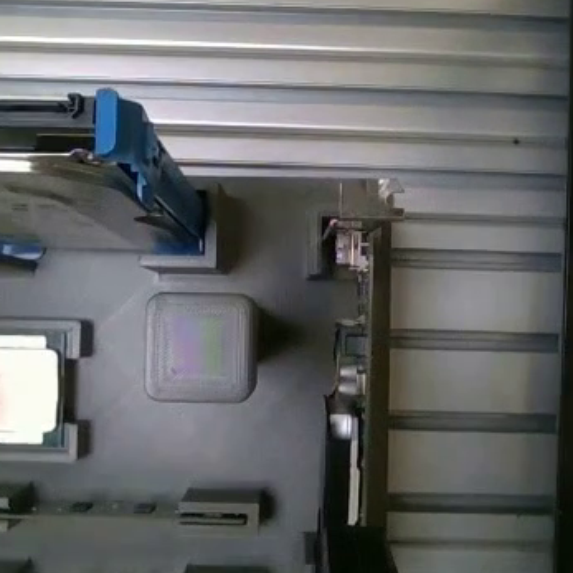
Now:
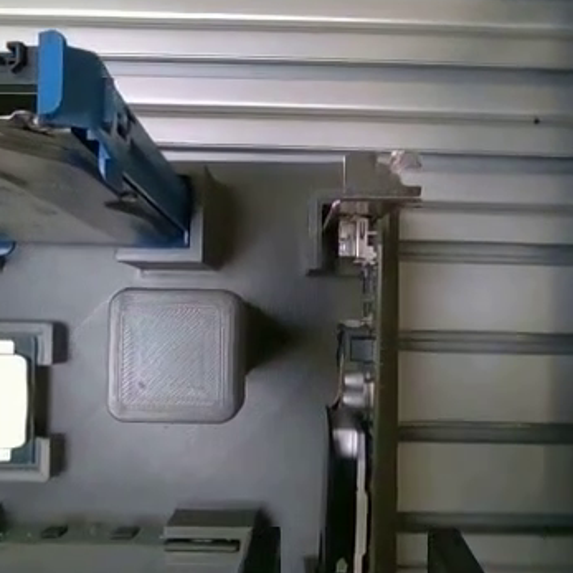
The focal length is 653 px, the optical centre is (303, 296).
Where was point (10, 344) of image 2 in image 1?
[43, 339]
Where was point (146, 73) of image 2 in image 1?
[164, 96]
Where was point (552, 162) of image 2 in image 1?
[530, 179]
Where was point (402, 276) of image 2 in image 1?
[393, 281]
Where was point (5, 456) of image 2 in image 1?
[38, 439]
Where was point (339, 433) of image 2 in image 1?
[335, 418]
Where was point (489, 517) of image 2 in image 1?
[471, 498]
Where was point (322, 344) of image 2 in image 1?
[322, 341]
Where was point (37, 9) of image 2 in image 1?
[67, 37]
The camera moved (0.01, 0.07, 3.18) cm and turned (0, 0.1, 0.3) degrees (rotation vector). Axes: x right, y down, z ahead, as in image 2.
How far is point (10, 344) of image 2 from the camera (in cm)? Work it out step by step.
In image 1: (43, 339)
Lens distortion: small
Corrected for the turn = (43, 339) rotated by (0, -0.1, -0.3) degrees = (42, 340)
Parallax in x = 42 − 10 = 32 px
Pixels from centre = 42 − 303 = -261 px
Depth = (focal length × move right − pixels from centre × move ahead) ÷ parallax = (653 × 0.01 − (-261) × 3.18) ÷ 32 = (6.53 − (-829.98)) ÷ 32 = 836.51 ÷ 32 = 26.1 cm
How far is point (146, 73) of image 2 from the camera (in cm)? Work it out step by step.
In image 1: (164, 96)
Lens distortion: small
Corrected for the turn = (164, 96) rotated by (0, -0.1, -0.3) degrees = (162, 97)
Parallax in y = 97 − 73 = 24 px
Pixels from centre = 97 − 296 = -199 px
Depth = (focal length × move down − pixels from centre × move ahead) ÷ parallax = (653 × 0.07 − (-199) × 3.18) ÷ 24 = (45.71 − (-632.82)) ÷ 24 = 678.53 ÷ 24 = 28.3 cm
